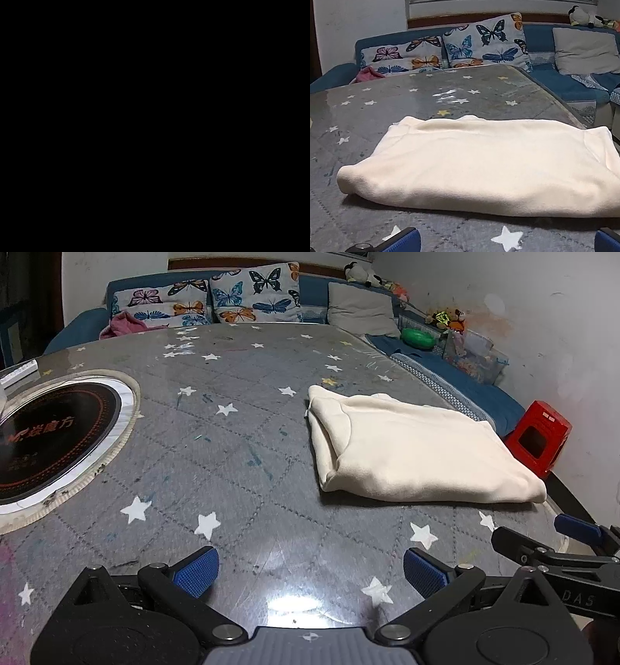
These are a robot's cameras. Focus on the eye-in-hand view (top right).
Between the point at <409, 199> and the point at <339, 112>, which is further from where the shot was taken?
1) the point at <409, 199>
2) the point at <339, 112>
=> 2
How far does the camera sit from the point at <562, 185>?
1) 9 cm
2) 20 cm
3) 42 cm
=> 2
Of the two, the cream garment at <493, 164> and the point at <556, 3>, which is closest to the camera?
1) the cream garment at <493, 164>
2) the point at <556, 3>
=> 1
